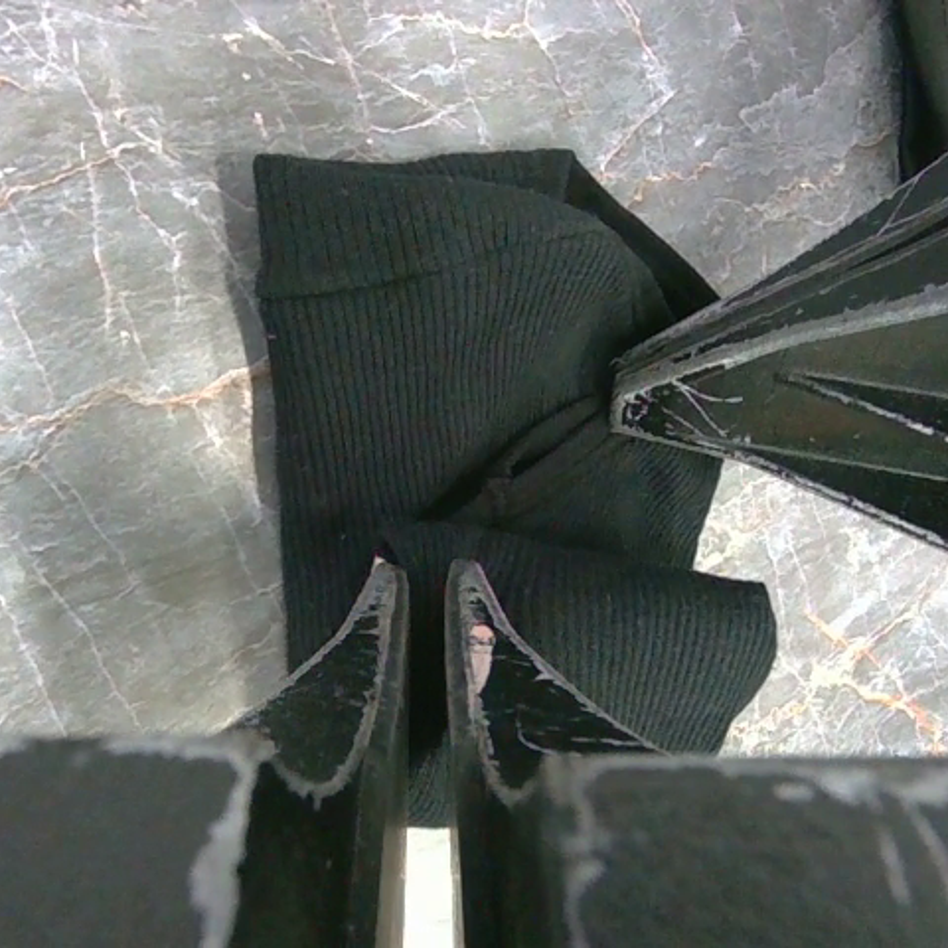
> What's the distance between the gripper's fingertips and the black ribbed cloth at (465, 281)?
Approx. 5.5 cm
